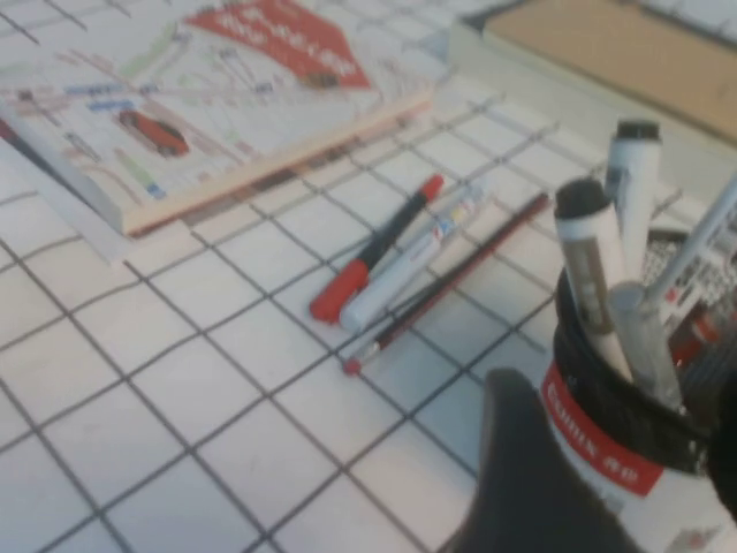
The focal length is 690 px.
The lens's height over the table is 246 millimetres.
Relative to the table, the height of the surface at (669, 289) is 92 millimetres.
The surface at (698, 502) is 64 millimetres above the table.
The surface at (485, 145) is 0 millimetres above the table.
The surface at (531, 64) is 34 millimetres above the table.
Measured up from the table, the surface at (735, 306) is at 92 millimetres.
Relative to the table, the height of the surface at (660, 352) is 111 millimetres.
